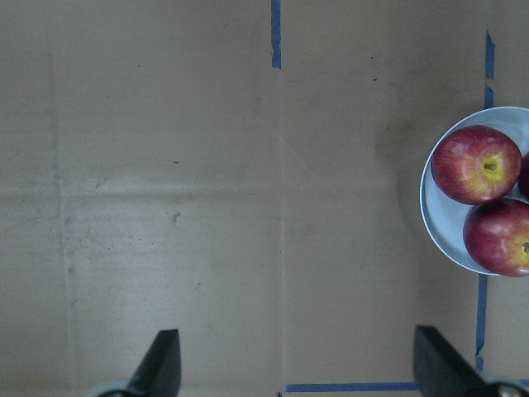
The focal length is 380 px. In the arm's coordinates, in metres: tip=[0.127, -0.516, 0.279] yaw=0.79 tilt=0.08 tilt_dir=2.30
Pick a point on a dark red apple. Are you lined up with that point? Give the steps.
Dark red apple: at (476, 161)
Going straight down, the gripper lands at: (277, 244)
Offset right in the picture ≈ 0.188 m
Offset up in the picture ≈ 0.084 m
Picture right, in the arm's axes = (cos(yaw), sin(yaw)) = (cos(0.79), sin(0.79)) = (0.704, 0.710)
Picture up, in the arm's axes = (-sin(yaw), cos(yaw)) = (-0.710, 0.704)
Move = offset right * picture right + offset up * picture up = 0.188 * (0.704, 0.710) + 0.084 * (-0.710, 0.704) = (0.073, 0.193) m
New position = tip + move = (0.127, -0.516) + (0.073, 0.193) = (0.200, -0.323) m
Length of the move = sqrt(0.073^2 + 0.193^2) = 0.206 m
Lined up (within 0.02 m)? 0.206 >= 0.02, so no
